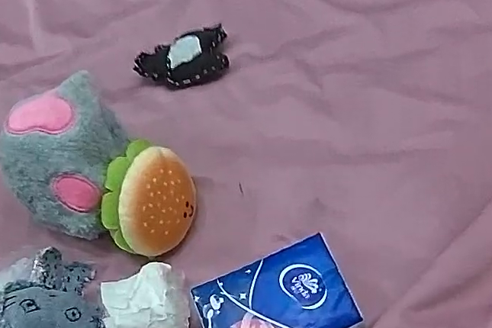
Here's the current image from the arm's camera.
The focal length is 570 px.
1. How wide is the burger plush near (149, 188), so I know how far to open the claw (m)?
0.05 meters
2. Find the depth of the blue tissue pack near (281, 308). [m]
0.26 meters
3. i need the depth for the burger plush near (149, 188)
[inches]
12 inches
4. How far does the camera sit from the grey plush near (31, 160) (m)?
0.30 meters
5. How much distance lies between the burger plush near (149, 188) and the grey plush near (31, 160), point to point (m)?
0.07 meters
